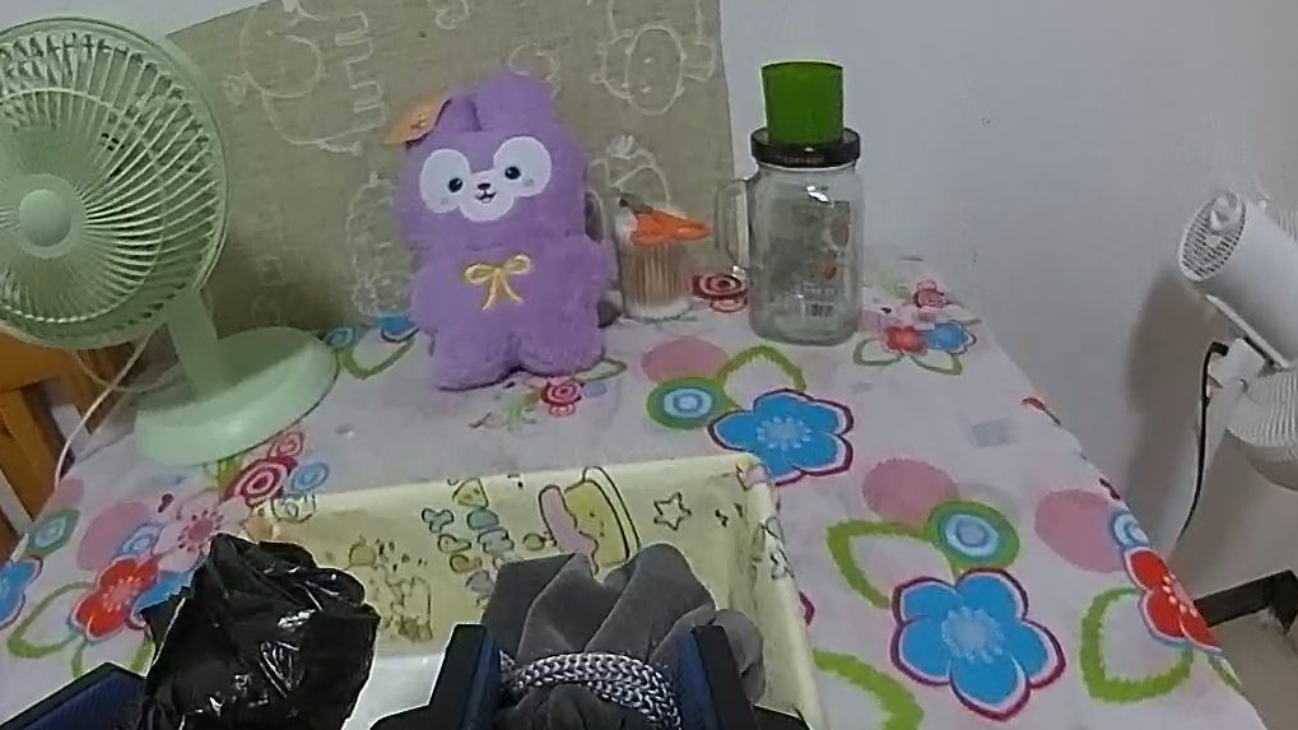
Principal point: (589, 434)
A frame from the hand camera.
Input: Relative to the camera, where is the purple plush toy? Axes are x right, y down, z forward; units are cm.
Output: (-5.9, -14.5, 49.8)
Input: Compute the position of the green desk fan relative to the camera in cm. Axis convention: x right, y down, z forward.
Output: (-28.6, -12.6, 36.5)
